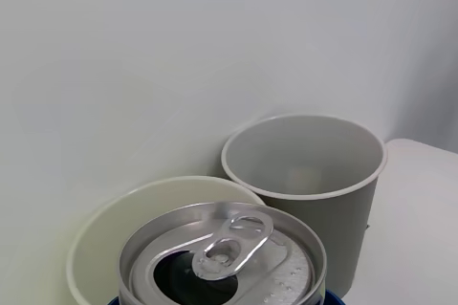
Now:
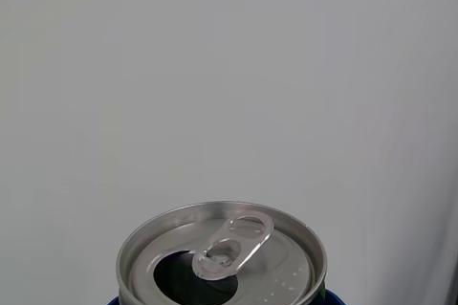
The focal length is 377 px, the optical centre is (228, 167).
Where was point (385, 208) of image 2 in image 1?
[406, 11]
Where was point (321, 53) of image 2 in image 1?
out of view
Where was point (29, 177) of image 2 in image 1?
out of view
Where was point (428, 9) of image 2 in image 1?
out of view
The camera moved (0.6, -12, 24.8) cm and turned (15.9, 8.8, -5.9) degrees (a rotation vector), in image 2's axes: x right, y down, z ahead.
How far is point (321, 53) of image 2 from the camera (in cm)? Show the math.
Match in image 1: out of view, so can't triangulate
Depth ≈ 35.6 cm
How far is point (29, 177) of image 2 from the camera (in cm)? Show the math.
Match in image 1: out of view, so can't triangulate
Depth ≈ 18.8 cm
